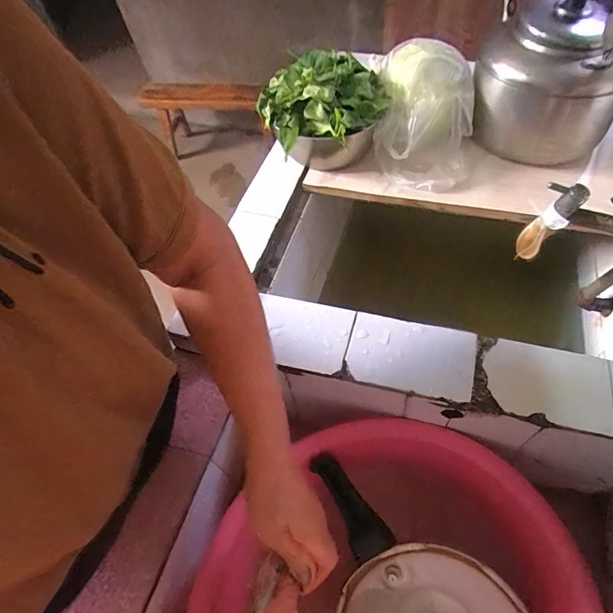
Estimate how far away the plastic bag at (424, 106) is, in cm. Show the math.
Opposite edges: (426, 38), (422, 190)
Physical span ≈ 23.9 cm
Apparent span = sqrt((426 - 422)^2 + (190 - 38)^2) = 152 px
Focal length ≈ 400 px
Distance = focal length * physical span / apparent span = 400 * 23.9 / 152 = 62.9 cm
